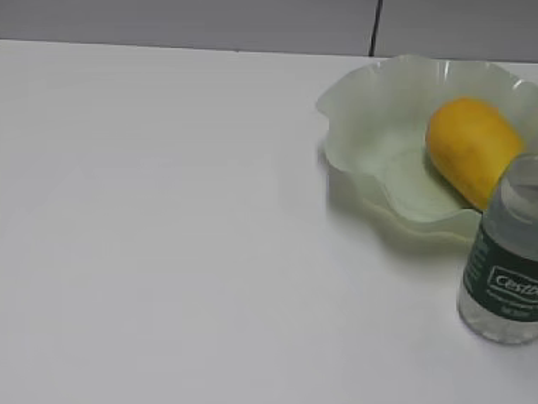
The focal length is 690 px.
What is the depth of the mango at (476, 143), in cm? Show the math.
True span ≈ 6.1 cm
Endpoints: (443, 175), (504, 118)
Span in the image = √((504 − 443)² + (175 − 118)²) = 83 px
Distance from the camera = focal length × true span / span in the image = 690 × 6.1 / 83 = 50.7 cm
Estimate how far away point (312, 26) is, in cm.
67.2
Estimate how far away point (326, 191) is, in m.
0.549
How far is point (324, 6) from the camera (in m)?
0.658
